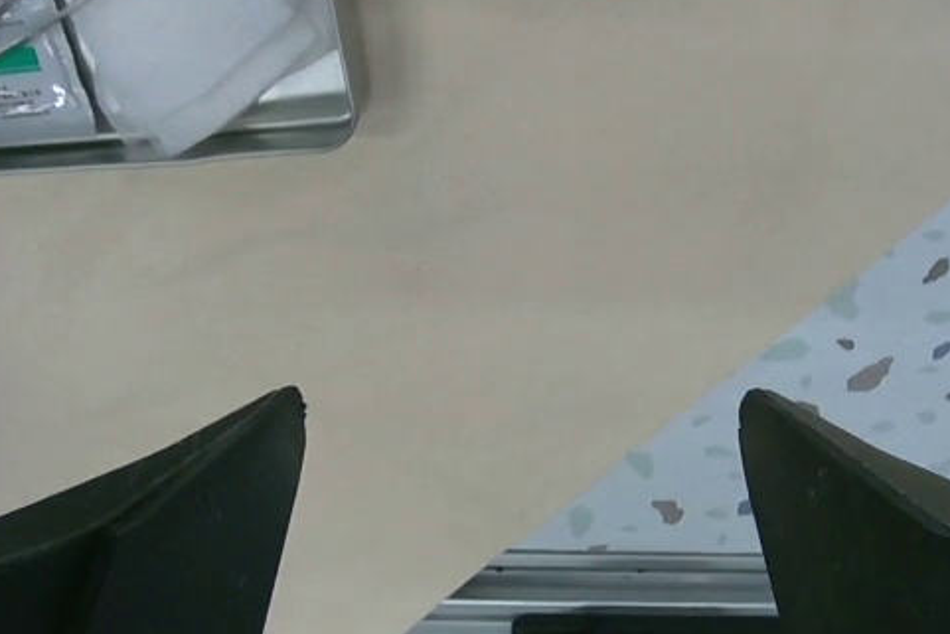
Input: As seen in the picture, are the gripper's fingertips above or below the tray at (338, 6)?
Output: below
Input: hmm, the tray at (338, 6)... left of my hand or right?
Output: left
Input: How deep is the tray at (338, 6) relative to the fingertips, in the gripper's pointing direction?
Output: 14.8 cm
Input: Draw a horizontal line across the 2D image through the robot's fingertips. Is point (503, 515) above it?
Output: no
